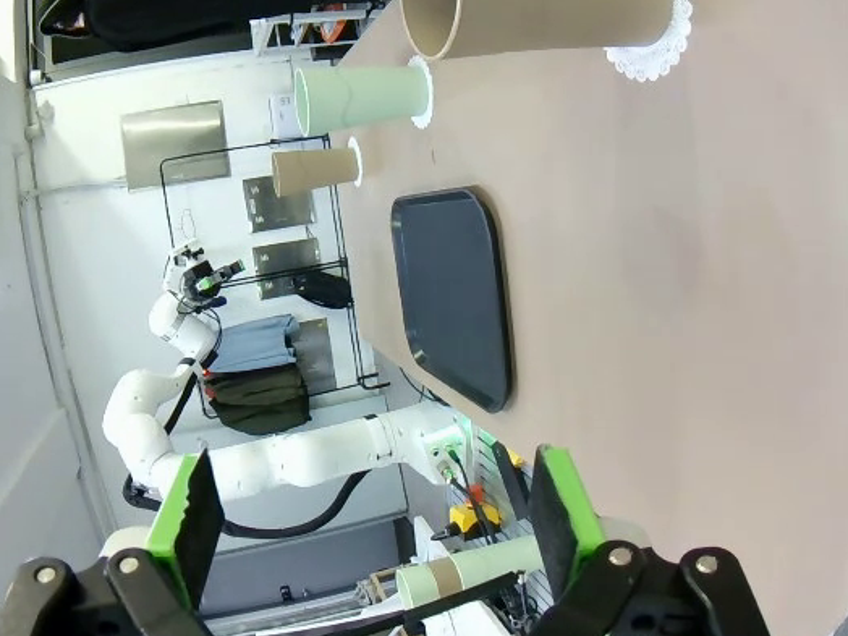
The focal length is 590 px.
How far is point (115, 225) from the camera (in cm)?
427.1
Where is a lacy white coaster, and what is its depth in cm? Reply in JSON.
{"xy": [648, 62], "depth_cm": 34.0}
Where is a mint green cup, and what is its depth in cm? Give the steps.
Pixel: (343, 97)
Edges: (362, 69), (362, 126)
Apparent size = 126 − 69 = 57 px
Real size ≈ 7.1 cm
Distance = focal length × real size ÷ apparent size = 590 × 7.1 ÷ 57 = 73.5 cm
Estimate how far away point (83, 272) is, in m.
4.262
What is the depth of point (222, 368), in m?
4.301
